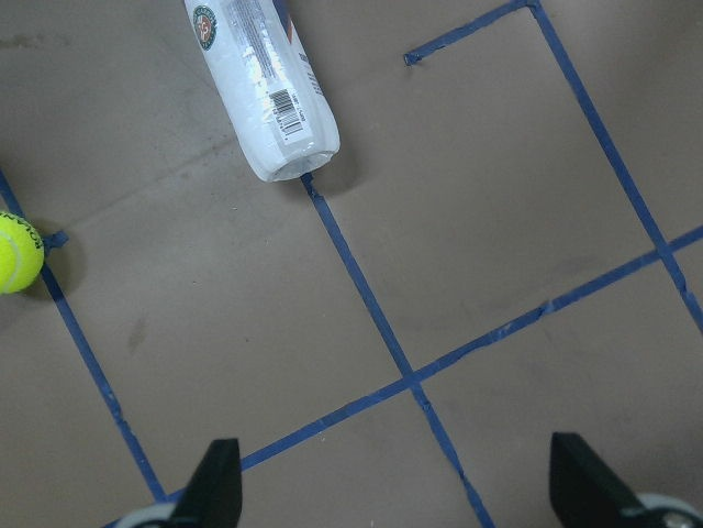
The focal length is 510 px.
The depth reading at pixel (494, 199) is 435 millimeters.
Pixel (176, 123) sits 442 millimeters from the camera.
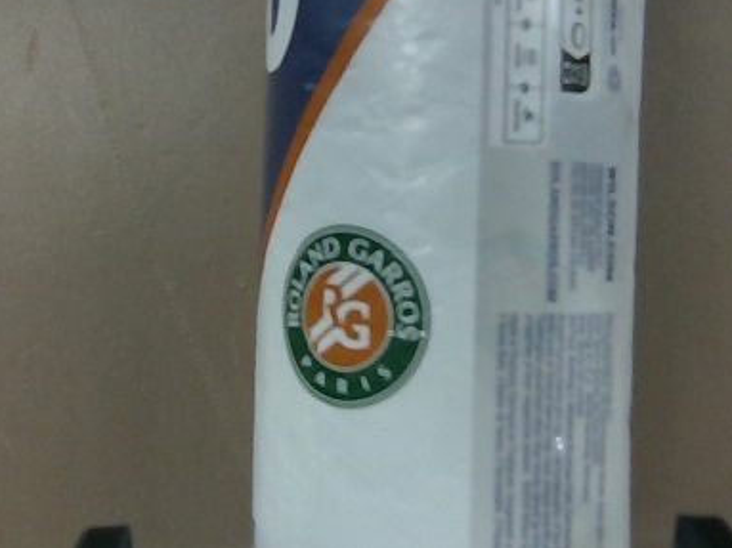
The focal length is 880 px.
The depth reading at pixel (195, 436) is 217 millimeters.
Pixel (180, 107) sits 212 millimeters from the camera.
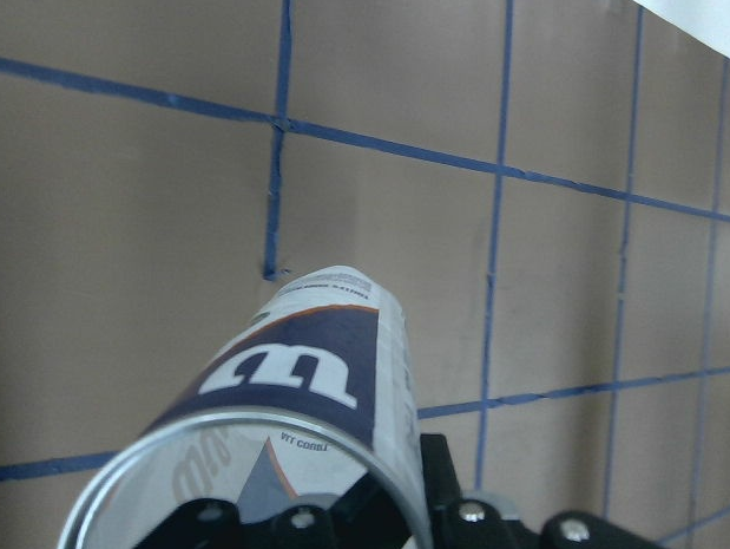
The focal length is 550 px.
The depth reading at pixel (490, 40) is 522 millimeters.
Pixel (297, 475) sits 206 millimeters from the camera.
